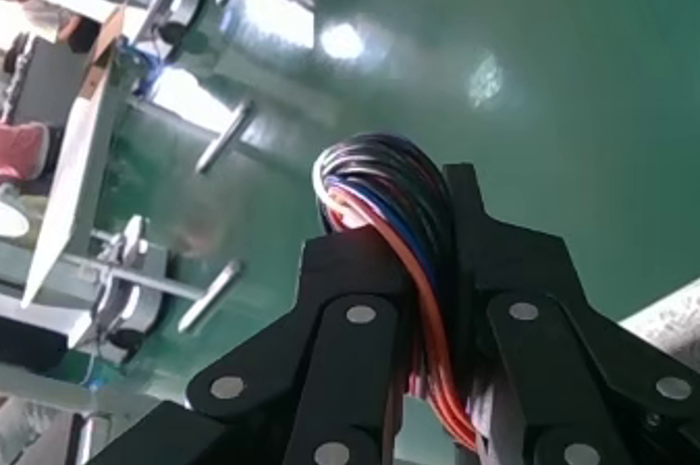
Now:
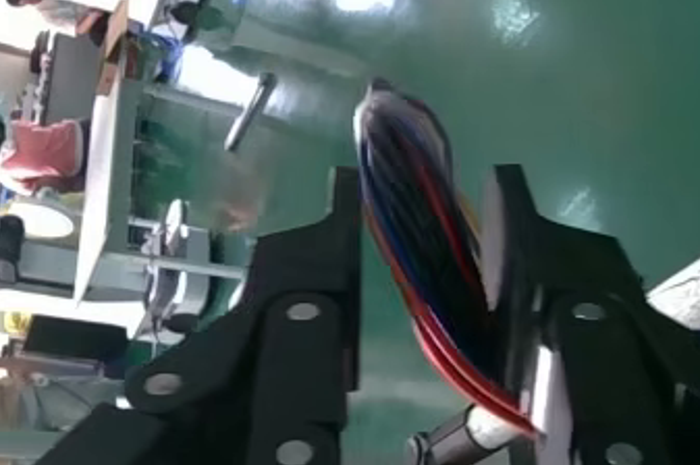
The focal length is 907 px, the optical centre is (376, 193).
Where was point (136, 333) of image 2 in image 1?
[77, 342]
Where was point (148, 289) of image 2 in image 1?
[98, 299]
